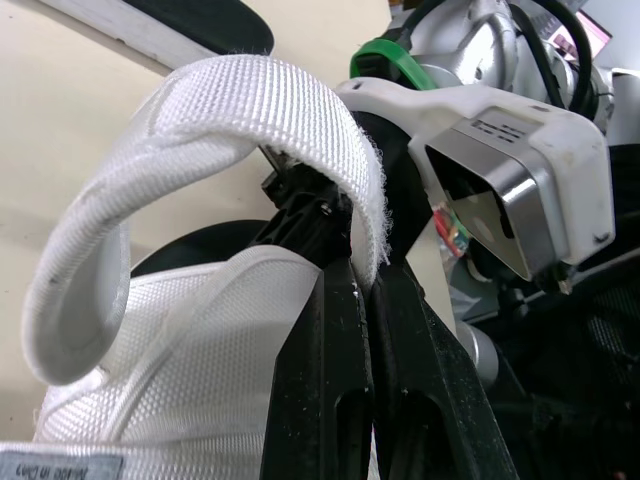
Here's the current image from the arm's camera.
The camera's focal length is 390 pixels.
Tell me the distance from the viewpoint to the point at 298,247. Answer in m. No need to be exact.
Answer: The point at 298,247 sits 0.13 m from the camera.
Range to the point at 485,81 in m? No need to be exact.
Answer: The range from the camera to the point at 485,81 is 0.16 m.
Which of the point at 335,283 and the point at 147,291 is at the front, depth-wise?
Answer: Between the point at 335,283 and the point at 147,291, the one closer to the camera is the point at 335,283.
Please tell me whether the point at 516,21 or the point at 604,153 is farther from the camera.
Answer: Between the point at 516,21 and the point at 604,153, the object deeper in the scene is the point at 516,21.
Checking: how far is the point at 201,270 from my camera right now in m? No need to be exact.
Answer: The camera sees the point at 201,270 at a depth of 0.11 m.
